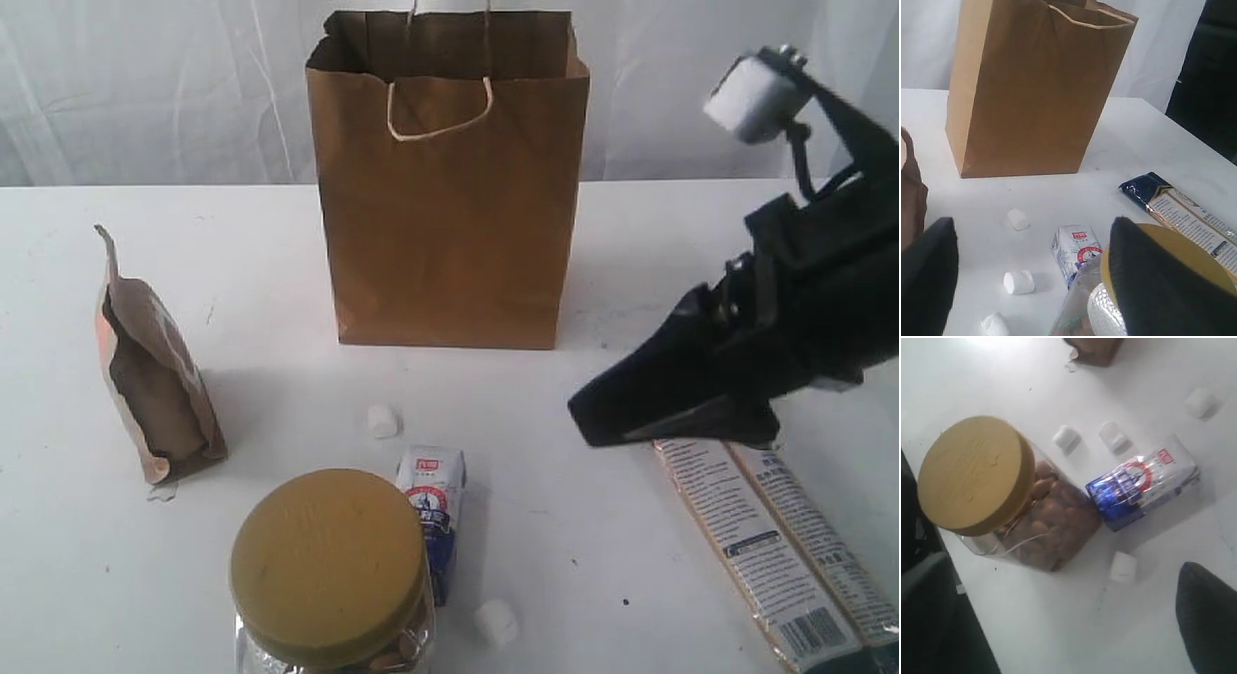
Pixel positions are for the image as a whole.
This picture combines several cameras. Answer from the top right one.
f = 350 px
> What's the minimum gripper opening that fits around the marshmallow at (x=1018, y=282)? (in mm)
33 mm wide.
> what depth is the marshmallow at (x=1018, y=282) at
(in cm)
Roughly 38.8 cm.
